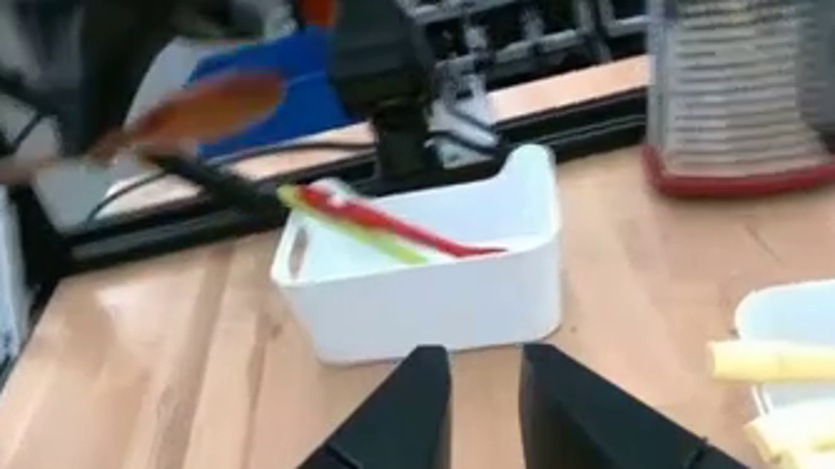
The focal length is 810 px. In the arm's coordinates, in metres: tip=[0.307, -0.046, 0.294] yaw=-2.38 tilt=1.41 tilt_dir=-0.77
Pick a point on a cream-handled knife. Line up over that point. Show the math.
Cream-handled knife: at (749, 360)
Where the gripper would land: below the image
Offset right in the image ≈ 0.103 m
Offset up in the image ≈ 0.200 m
Image right, in the arm's axes = (cos(yaw), sin(yaw)) = (cos(-2.38), sin(-2.38)) = (-0.724, -0.690)
Image up, in the arm's axes = (-sin(yaw), cos(yaw)) = (0.690, -0.724)
Move = offset right · image right + offset up · image up = 0.103 · (-0.724, -0.690) + 0.200 · (0.690, -0.724) = (0.063, -0.216) m
Target = tip + move = (0.307, -0.046) + (0.063, -0.216) = (0.370, -0.262) m
Distance to move = √(0.063² + (-0.216)²) = 0.225 m
Lined up before the move (within 0.02 m)? 0.225 ≥ 0.02, so no
